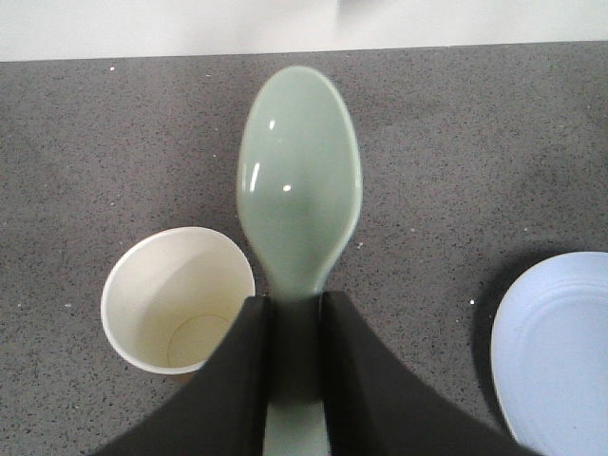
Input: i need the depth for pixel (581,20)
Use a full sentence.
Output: The distance from the camera to pixel (581,20) is 22.4 inches.
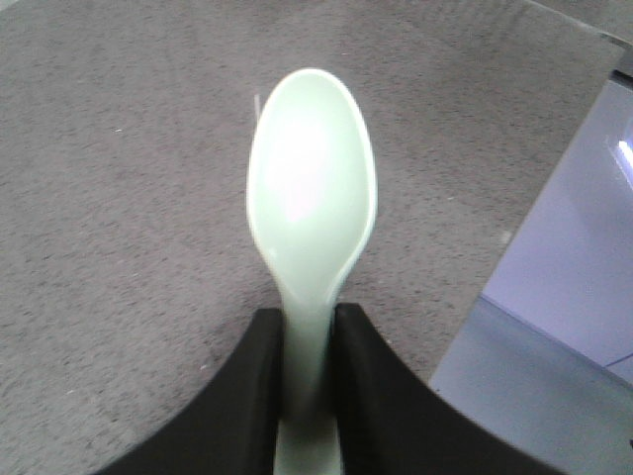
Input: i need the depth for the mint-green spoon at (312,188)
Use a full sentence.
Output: The distance from the camera to the mint-green spoon at (312,188) is 4.9 inches.
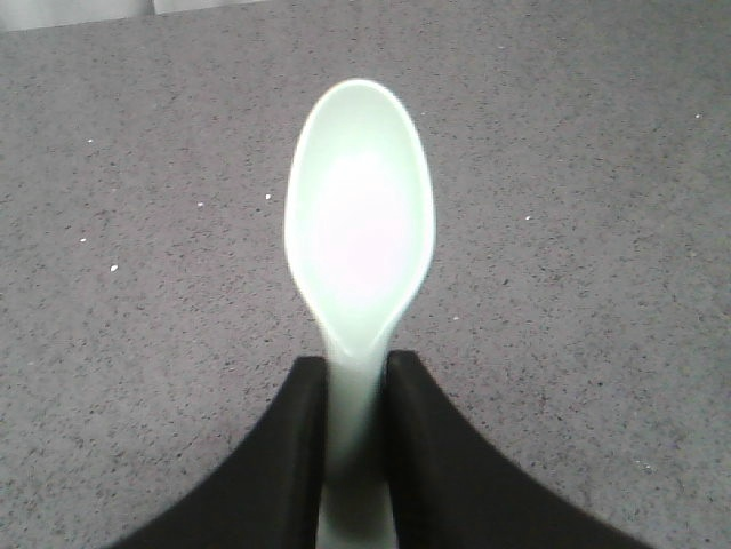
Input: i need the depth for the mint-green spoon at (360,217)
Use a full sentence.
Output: The distance from the camera to the mint-green spoon at (360,217) is 4.9 inches.
